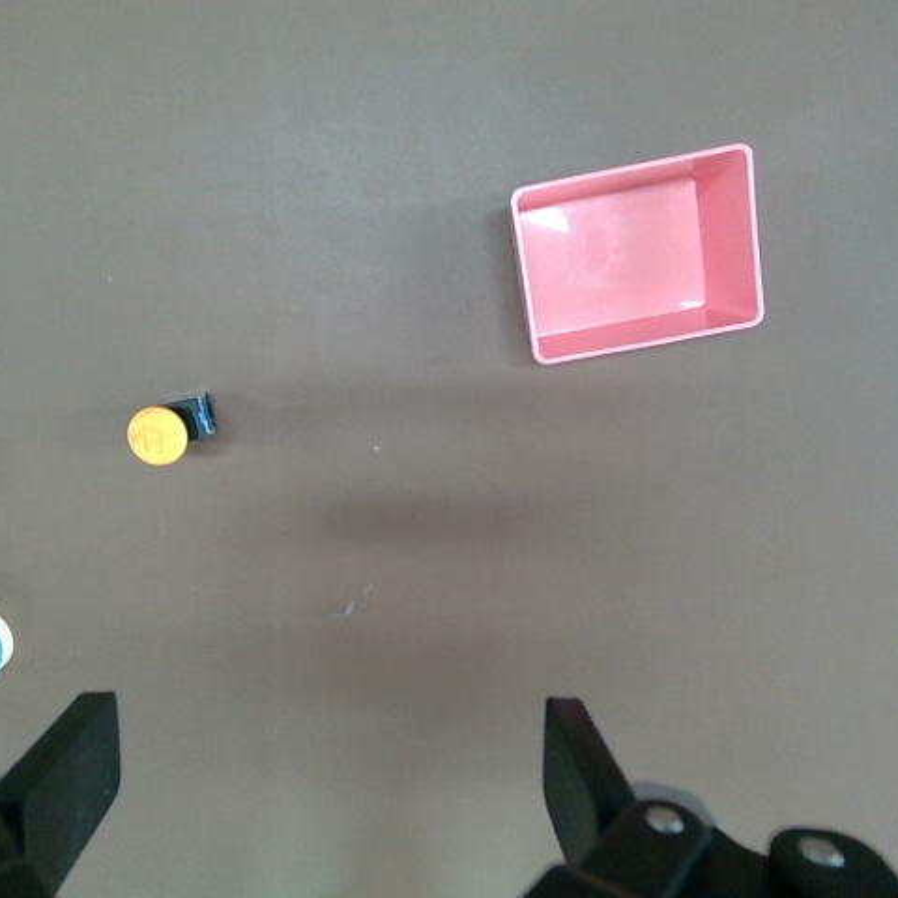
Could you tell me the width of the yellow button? 0.038 m
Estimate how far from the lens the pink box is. 0.506 m
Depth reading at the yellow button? 0.472 m
